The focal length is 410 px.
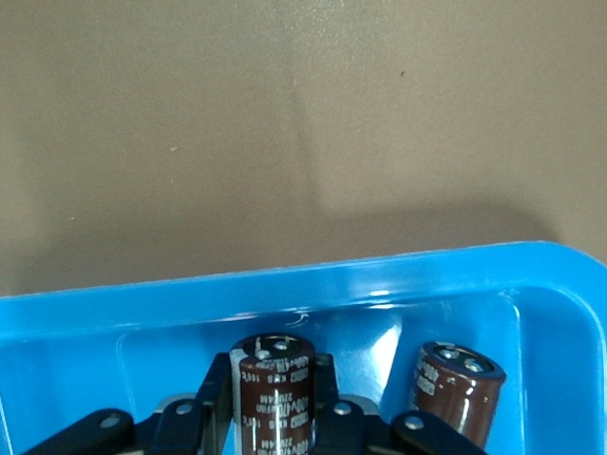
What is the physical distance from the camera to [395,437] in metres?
0.108

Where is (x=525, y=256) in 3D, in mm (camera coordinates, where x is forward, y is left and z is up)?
(126, -68, -9)

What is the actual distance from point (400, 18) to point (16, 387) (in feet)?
0.691

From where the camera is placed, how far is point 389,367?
0.162 meters

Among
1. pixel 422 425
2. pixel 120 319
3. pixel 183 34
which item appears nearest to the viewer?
pixel 422 425

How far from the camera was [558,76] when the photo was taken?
15.1 cm

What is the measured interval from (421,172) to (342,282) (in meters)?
0.057

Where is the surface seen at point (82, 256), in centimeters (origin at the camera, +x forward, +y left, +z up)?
(16.2, 8.9, -1.1)

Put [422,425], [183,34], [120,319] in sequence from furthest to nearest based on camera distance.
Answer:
[183,34] > [120,319] > [422,425]

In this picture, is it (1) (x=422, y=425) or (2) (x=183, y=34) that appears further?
(2) (x=183, y=34)

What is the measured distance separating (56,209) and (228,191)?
6.9 centimetres

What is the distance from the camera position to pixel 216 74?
0.502 ft

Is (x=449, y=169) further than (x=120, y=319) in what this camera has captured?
Yes

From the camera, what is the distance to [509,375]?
0.530 feet

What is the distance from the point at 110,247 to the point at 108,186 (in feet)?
0.079

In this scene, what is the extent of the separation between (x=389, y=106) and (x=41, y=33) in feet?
0.435

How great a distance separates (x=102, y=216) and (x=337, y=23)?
0.116 meters

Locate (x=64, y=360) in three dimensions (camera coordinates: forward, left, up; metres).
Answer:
(0.165, 0.098, -0.055)

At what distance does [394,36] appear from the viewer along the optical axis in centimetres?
15.0

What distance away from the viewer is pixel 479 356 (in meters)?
0.143

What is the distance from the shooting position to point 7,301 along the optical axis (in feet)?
0.432

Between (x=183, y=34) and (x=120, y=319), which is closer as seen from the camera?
(x=120, y=319)

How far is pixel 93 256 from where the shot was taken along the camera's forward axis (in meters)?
0.162
